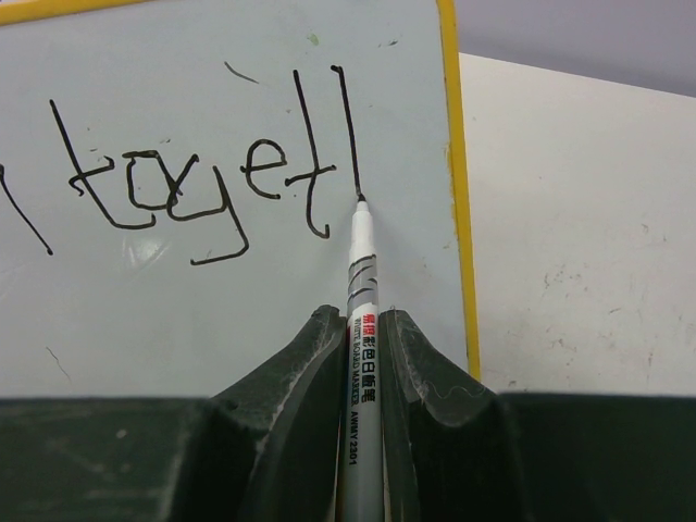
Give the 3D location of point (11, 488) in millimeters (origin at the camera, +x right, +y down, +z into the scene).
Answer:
(-20, 14, 29)

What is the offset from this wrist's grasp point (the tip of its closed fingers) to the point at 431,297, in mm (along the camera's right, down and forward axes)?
(33, -1, 65)

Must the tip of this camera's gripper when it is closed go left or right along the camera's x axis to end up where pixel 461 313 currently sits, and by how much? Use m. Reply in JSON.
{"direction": "right", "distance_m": 0.049}

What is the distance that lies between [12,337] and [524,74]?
0.484 meters

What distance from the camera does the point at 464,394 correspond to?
77 mm

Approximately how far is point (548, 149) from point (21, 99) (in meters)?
0.398

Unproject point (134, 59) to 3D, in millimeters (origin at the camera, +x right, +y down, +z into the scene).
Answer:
(-74, -70, 166)

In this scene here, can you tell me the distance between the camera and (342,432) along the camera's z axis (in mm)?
107

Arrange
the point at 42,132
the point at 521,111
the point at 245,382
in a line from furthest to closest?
the point at 521,111 > the point at 42,132 > the point at 245,382

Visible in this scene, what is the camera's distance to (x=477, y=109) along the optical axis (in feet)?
1.521

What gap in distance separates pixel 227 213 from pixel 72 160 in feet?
0.193

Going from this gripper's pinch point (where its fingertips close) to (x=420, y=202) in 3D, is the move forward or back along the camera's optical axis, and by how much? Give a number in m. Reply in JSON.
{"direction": "forward", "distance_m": 0.045}

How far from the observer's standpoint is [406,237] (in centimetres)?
20.0

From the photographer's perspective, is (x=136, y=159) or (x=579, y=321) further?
(x=579, y=321)

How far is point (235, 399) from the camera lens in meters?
0.075

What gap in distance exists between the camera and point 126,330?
8.31 inches

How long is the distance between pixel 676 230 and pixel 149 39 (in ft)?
1.298

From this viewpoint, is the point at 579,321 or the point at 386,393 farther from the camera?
the point at 579,321

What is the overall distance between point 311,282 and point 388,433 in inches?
4.71

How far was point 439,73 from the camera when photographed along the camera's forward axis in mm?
172

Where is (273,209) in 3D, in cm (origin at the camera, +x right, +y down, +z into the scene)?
(-3.0, -2.1, 19.1)

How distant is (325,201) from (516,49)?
409 mm

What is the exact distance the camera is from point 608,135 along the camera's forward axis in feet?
1.401

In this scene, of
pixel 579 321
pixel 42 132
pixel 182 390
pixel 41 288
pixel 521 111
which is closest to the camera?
pixel 42 132

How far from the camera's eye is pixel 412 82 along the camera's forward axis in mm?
173

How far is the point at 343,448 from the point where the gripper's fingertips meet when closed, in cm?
5.1

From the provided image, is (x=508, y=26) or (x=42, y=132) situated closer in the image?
(x=42, y=132)
